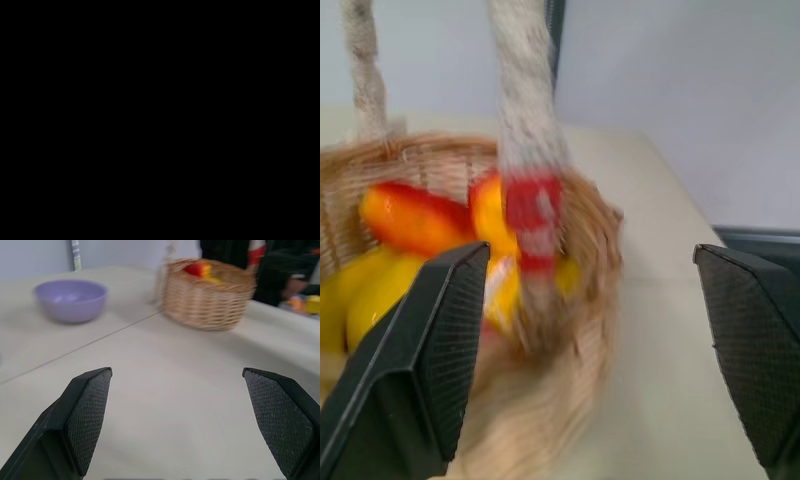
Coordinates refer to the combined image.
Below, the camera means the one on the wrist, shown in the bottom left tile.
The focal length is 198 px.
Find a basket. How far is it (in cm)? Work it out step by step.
Location: (208, 299)
Endpoints: (163, 288), (248, 300)
Span in pixels = √((248 - 163)² + (300 - 288)²) = 86 px
Real span ≈ 17.8 cm
Distance = focal length · real span / span in pixels = 198 · 17.8 / 86 = 41.0 cm
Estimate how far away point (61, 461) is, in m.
0.061
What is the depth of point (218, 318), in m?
0.397
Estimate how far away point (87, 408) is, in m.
0.073
